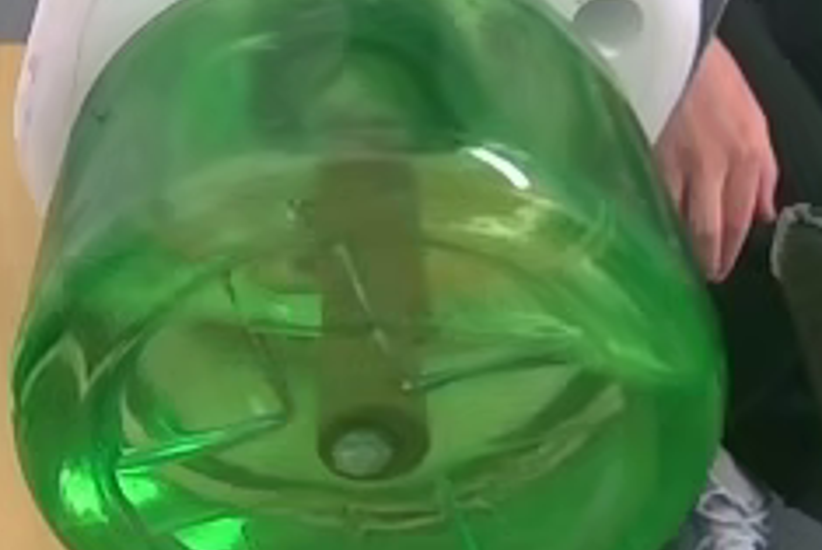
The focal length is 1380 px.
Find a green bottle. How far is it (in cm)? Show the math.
Pixel: (365, 362)
Opposite edges: (29, 310), (708, 310)
Apparent span = 708 - 29 = 679 px
Real span ≈ 4.6 cm
Distance from the camera = focal length * real span / apparent span = 1380 * 4.6 / 679 = 9.3 cm
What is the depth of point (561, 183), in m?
0.089
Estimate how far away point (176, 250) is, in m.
0.088
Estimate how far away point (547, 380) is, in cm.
9.0
